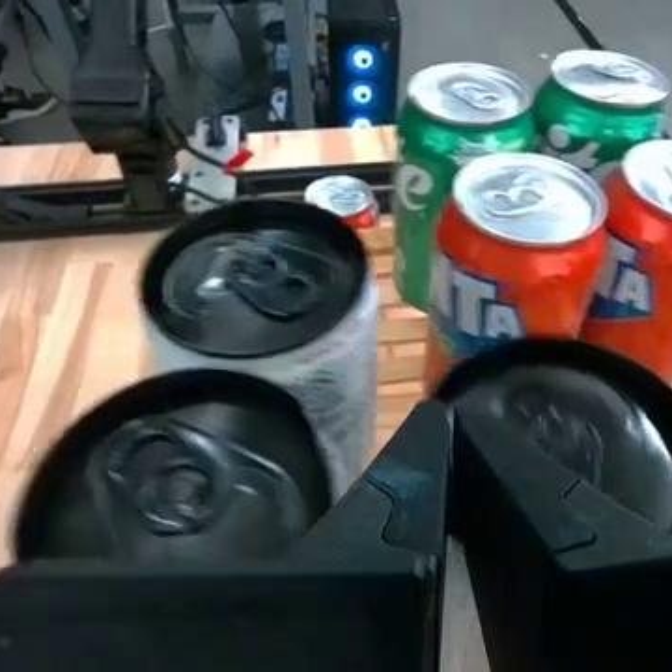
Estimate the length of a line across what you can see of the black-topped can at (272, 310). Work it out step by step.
Physical size ≈ 6.3 cm
Opposite edges: (168, 235), (374, 384)
Apparent size = √((374 - 168)² + (384 - 235)²) = 254 px
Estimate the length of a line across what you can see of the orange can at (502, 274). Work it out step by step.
Physical size ≈ 6.0 cm
Opposite edges: (431, 268), (595, 282)
Apparent size = √((595 - 431)² + (282 - 268)²) = 165 px
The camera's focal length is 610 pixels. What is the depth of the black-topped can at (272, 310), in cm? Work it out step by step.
Depth = focal length · physical size / apparent size = 610 · 6.3 / 254 = 15.1 cm
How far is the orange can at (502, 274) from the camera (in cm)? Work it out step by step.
Depth = focal length · physical size / apparent size = 610 · 6.0 / 165 = 22.2 cm
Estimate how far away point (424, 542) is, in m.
0.060
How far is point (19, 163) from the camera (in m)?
0.728
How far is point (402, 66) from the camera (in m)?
2.806
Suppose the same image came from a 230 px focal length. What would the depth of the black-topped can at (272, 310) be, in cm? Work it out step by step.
Depth = focal length · physical size / apparent size = 230 · 6.3 / 254 = 5.7 cm
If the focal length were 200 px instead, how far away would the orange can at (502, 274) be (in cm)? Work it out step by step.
Depth = focal length · physical size / apparent size = 200 · 6.0 / 165 = 7.3 cm
